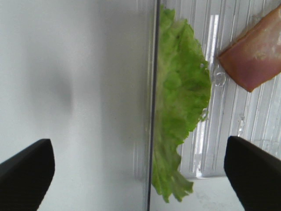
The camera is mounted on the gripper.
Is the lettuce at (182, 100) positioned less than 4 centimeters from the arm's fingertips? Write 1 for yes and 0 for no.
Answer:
0
